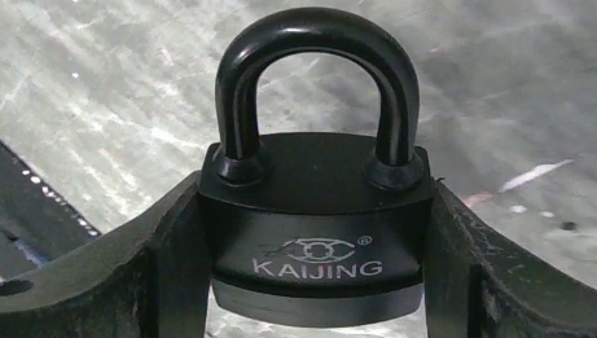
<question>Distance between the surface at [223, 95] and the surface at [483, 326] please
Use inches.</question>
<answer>2.5 in</answer>
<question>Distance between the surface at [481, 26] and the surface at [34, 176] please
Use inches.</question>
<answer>9.3 in</answer>
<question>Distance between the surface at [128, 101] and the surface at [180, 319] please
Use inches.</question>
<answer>5.3 in</answer>
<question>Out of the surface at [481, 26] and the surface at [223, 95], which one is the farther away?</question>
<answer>the surface at [481, 26]</answer>
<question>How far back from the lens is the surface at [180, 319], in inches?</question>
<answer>4.3 in</answer>
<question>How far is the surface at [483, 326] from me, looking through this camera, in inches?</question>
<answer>3.1 in</answer>
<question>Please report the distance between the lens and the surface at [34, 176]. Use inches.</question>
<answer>11.4 in</answer>
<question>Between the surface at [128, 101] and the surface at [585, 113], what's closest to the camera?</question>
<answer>the surface at [585, 113]</answer>
